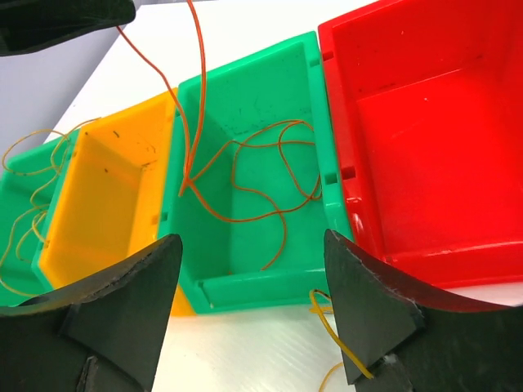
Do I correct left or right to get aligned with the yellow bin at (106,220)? left
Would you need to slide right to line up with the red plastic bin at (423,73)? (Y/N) Y
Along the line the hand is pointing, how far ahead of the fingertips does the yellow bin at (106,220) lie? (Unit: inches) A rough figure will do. 4 inches
